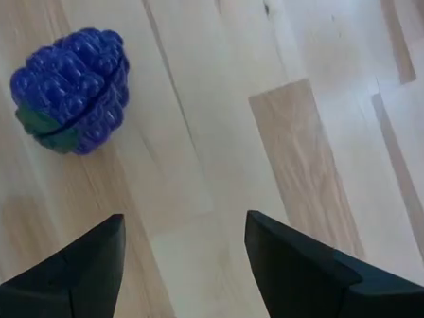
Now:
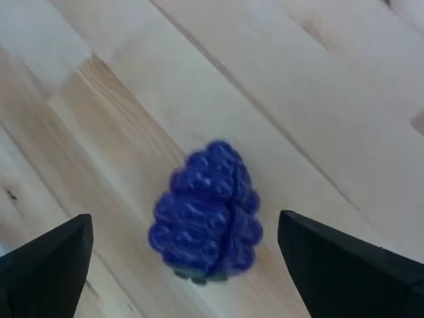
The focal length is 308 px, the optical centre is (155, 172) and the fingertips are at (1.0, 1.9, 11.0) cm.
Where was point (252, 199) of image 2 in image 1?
[125, 91]
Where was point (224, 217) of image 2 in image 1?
[98, 84]
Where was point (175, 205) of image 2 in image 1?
[55, 56]
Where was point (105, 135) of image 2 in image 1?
out of view
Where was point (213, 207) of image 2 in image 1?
[91, 73]
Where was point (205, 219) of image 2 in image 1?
[79, 79]
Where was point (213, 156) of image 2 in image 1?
[106, 39]
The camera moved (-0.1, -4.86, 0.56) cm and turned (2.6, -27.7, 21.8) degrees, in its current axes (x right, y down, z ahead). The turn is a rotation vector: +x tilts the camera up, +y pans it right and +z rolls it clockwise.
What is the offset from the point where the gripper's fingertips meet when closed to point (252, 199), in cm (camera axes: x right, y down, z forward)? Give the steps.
Same point in image 1: (125, 91)
Lens distortion: small
Without the rotation = (125, 91) rotated by (-2.6, 27.7, -21.8) degrees = (248, 90)
Shift in y = 90 - 199 = -109 px
Pixels from centre = 90 - 172 = -82 px
Depth = (focal length * move down - pixels from centre * move ahead) / shift = (308 * (-4.86) - (-82) * 0.56) / (-109) = (-1496.88 - (-45.92)) / (-109) = -1450.96 / (-109) = 13.3 cm
Right of the camera = (x - centre x) * depth / focal length = (252 - 155) * 13.3 / 308 = 4.2 cm
Down from the camera = (y - centre y) * depth / focal length = (199 - 172) * 13.3 / 308 = 1.2 cm
Offset = (right, down, depth) - fingertips = (4.2, 1.2, 13.3) - (1.0, 1.9, 11.0) = (3.2, -0.7, 2.3) cm
Between the fingers? no
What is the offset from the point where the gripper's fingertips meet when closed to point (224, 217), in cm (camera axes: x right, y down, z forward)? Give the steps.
Same point in image 1: (98, 84)
Lens distortion: small
Without the rotation = (98, 84) rotated by (-2.6, 27.7, -21.8) degrees = (220, 97)
Shift in y = 97 - 217 = -120 px
Pixels from centre = 97 - 172 = -75 px
Depth = (focal length * move down - pixels from centre * move ahead) / shift = (308 * (-4.86) - (-75) * 0.56) / (-120) = (-1496.88 - (-42)) / (-120) = -1454.88 / (-120) = 12.1 cm
Right of the camera = (x - centre x) * depth / focal length = (224 - 155) * 12.1 / 308 = 2.7 cm
Down from the camera = (y - centre y) * depth / focal length = (217 - 172) * 12.1 / 308 = 1.8 cm
Offset = (right, down, depth) - fingertips = (2.7, 1.8, 12.1) - (1.0, 1.9, 11.0) = (1.7, -0.1, 1.1) cm
Between the fingers? maybe
